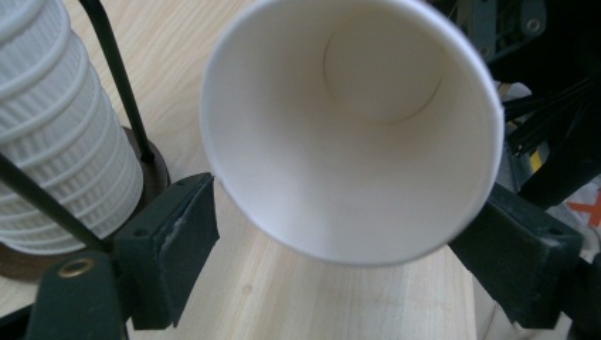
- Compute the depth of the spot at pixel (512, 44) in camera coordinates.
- 5.5 inches
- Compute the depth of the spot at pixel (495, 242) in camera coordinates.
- 2.8 inches
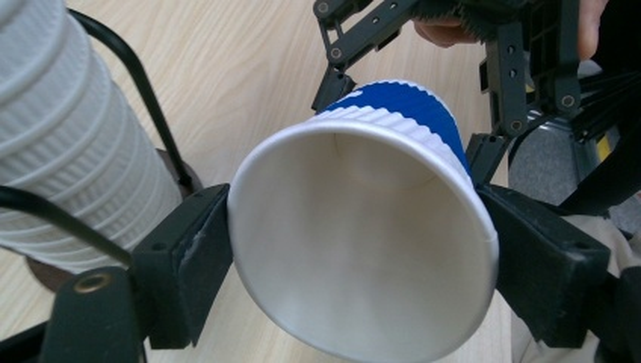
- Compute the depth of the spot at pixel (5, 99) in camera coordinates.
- 3.3 inches
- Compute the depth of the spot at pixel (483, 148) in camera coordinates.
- 6.0 inches
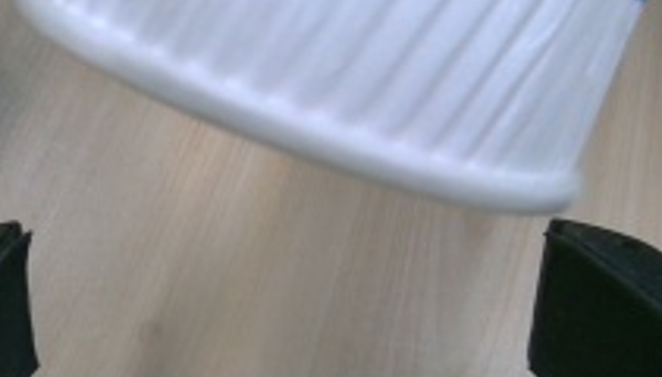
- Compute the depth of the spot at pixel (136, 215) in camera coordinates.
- 7.1 inches
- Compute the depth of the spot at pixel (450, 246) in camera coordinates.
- 8.1 inches
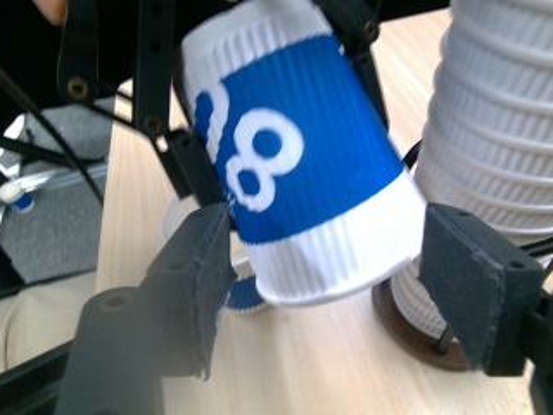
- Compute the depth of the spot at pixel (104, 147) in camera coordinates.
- 61.0 inches
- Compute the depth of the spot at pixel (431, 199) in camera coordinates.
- 7.0 inches
